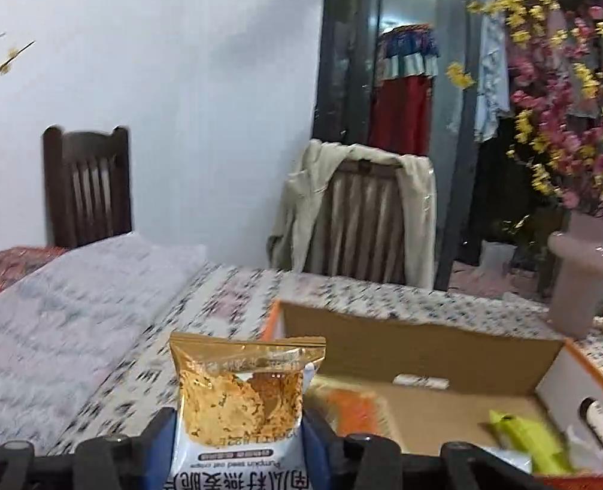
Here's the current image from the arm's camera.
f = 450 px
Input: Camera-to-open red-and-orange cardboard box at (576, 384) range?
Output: approx. 37.5 centimetres
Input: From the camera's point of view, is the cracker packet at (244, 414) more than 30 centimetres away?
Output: nope
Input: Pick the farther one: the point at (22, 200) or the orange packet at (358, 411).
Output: the point at (22, 200)
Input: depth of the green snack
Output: approx. 31.9 centimetres
